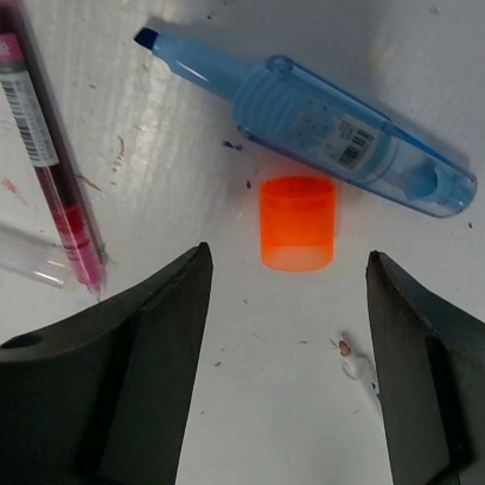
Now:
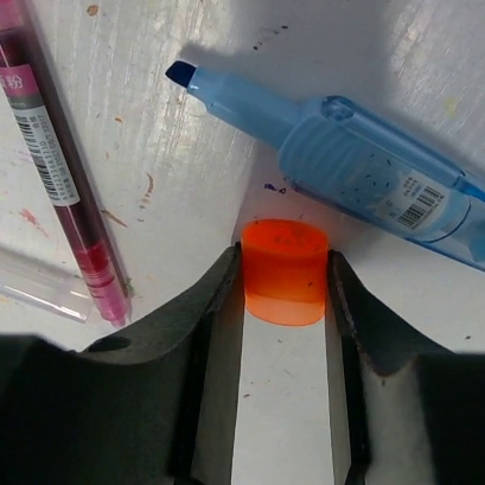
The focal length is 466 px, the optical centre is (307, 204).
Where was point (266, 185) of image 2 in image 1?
[224, 143]
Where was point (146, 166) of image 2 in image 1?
[118, 130]
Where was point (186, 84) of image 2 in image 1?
[151, 46]
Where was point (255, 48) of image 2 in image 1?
[208, 17]
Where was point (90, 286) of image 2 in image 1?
[67, 248]
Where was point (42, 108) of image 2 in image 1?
[25, 73]
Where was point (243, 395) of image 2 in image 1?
[213, 365]
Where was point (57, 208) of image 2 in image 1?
[37, 169]
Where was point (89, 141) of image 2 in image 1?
[66, 108]
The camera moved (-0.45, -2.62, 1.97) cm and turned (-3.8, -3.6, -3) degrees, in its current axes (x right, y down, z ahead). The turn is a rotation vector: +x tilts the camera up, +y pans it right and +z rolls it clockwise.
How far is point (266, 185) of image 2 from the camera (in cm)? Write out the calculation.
In image 1: (224, 143)
Lens distortion: small
Without the rotation = (224, 143) rotated by (3.8, 3.6, 3) degrees = (257, 108)
Shift in y = 108 - 185 = -77 px
Pixels from centre = 108 - 204 = -96 px
Depth = (focal length * move down - pixels from centre * move ahead) / shift = (466 * (-2.62) - (-96) * 1.97) / (-77) = (-1220.92 - (-189.12)) / (-77) = -1031.8 / (-77) = 13.4 cm
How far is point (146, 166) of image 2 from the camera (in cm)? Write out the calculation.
In image 1: (118, 130)
Lens distortion: small
Without the rotation = (118, 130) rotated by (3.8, 3.6, 3) degrees = (154, 91)
Shift in y = 91 - 166 = -75 px
Pixels from centre = 91 - 204 = -113 px
Depth = (focal length * move down - pixels from centre * move ahead) / shift = (466 * (-2.62) - (-113) * 1.97) / (-75) = (-1220.92 - (-222.61)) / (-75) = -998.31 / (-75) = 13.3 cm
